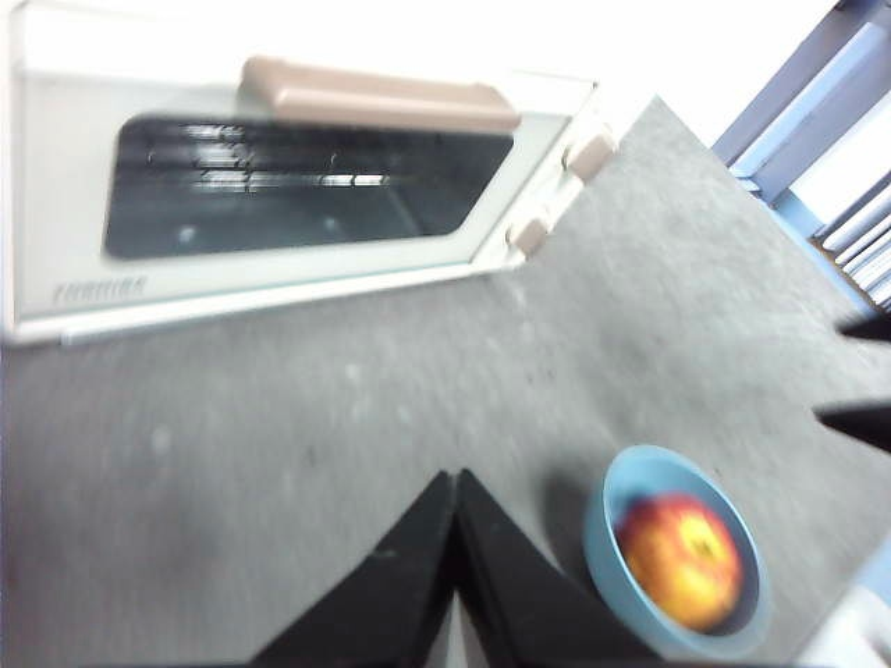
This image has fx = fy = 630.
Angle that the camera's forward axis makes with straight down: 48°
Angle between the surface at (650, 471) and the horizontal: 68°
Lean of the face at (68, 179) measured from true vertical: 2°
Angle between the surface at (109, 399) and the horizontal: 0°
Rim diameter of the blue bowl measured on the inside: 11.8 cm
